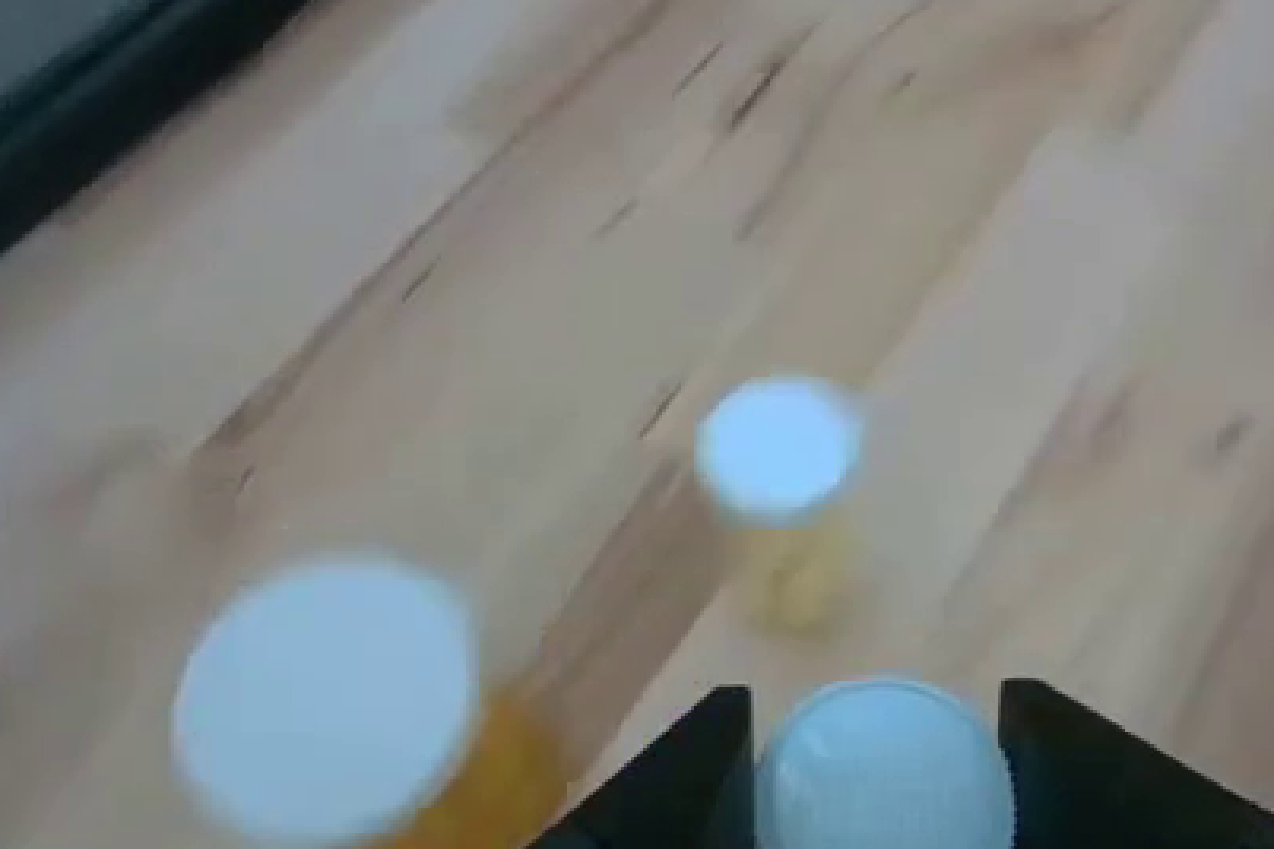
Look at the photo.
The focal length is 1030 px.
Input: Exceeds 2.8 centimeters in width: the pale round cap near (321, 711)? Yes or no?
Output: yes
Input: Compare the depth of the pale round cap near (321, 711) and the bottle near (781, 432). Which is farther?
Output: the bottle
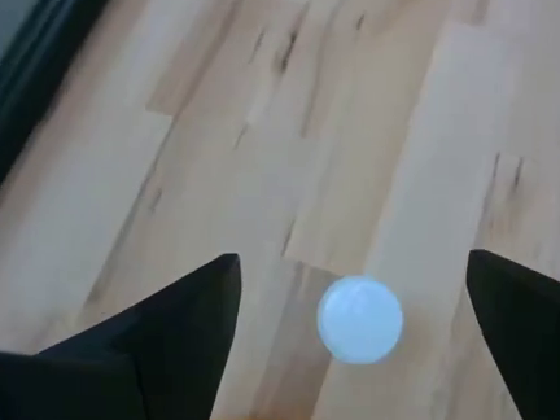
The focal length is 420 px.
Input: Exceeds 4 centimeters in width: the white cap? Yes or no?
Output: no
